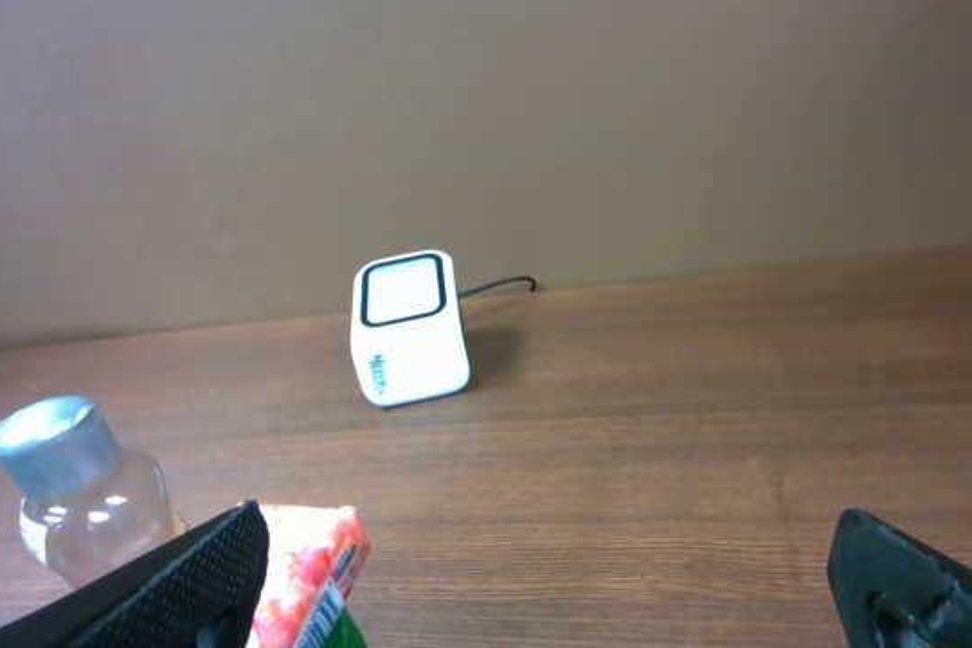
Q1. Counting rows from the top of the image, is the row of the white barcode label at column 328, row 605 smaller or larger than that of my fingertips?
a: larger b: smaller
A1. a: larger

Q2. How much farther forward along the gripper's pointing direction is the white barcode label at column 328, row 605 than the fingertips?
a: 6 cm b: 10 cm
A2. a: 6 cm

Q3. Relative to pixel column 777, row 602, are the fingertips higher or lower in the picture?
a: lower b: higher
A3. b: higher

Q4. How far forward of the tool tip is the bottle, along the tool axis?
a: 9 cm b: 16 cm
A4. a: 9 cm

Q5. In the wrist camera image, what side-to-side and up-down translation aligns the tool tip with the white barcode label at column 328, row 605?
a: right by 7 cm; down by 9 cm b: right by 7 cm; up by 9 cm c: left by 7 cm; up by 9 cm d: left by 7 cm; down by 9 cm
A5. d: left by 7 cm; down by 9 cm

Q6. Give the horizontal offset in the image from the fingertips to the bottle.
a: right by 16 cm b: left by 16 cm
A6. b: left by 16 cm

